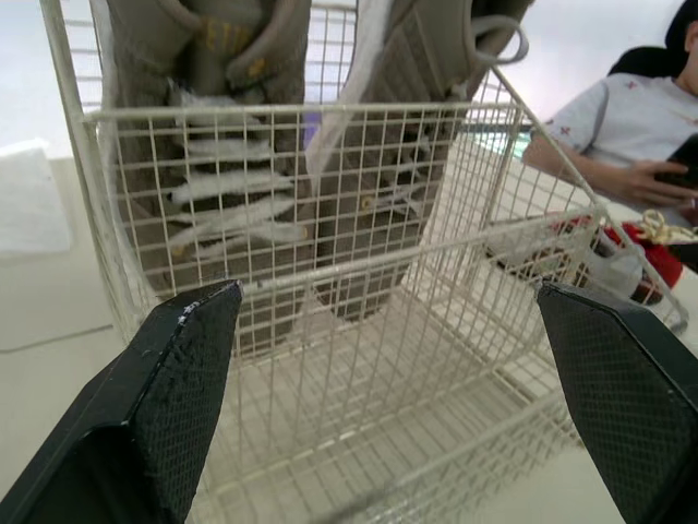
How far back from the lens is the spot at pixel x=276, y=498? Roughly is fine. 226 mm.
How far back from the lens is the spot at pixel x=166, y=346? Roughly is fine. 64 mm.
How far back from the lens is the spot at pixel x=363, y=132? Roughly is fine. 241 mm.
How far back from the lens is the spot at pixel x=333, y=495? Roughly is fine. 231 mm.
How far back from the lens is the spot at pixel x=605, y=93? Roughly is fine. 1074 mm.
